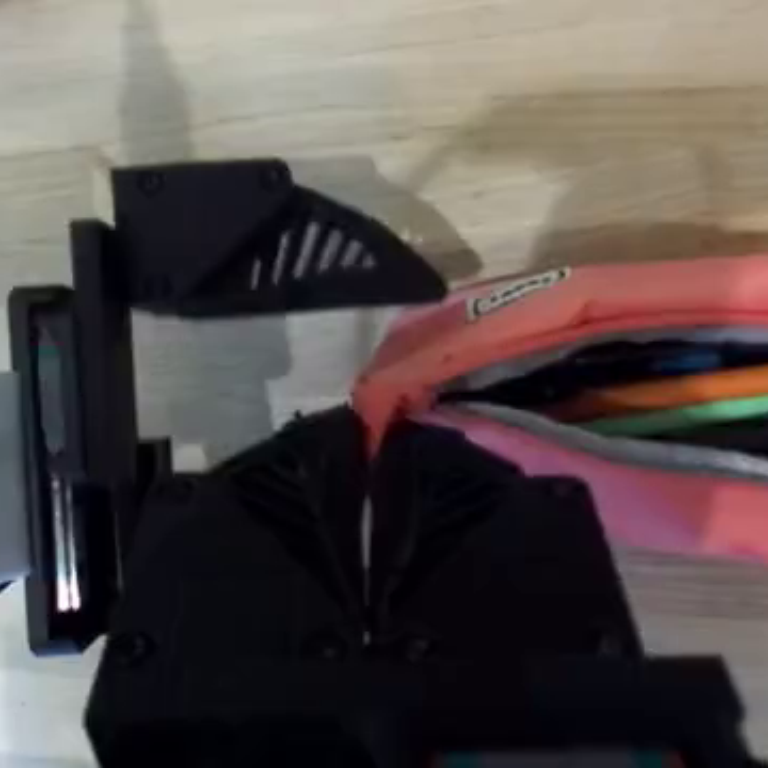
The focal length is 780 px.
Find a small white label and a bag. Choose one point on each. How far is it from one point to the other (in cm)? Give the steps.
Small white label: pixel (551, 280), depth ~ 23.3 cm
Bag: pixel (692, 500), depth ~ 22.8 cm
Offset across the image ~ 7.6 cm
Depth offset = 23.3 - 22.8 = 0.5 cm
Distance = sqrt(offset across the image**2 + depth offset**2) = sqrt(7.6**2 + 0.5**2) = 7.6 cm
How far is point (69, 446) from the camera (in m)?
0.21
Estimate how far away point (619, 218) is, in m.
0.29
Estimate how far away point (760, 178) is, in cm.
28.1
